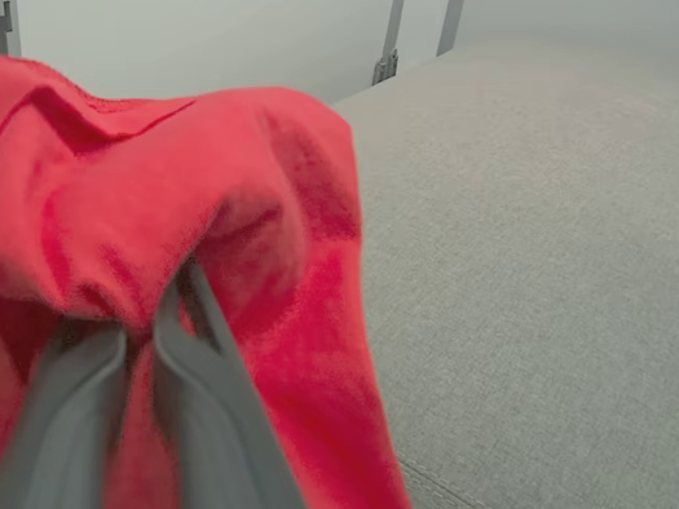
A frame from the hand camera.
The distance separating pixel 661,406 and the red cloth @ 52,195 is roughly 44.3 centimetres.
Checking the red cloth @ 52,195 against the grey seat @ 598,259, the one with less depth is the red cloth.
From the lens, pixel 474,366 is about 45.3 centimetres away.
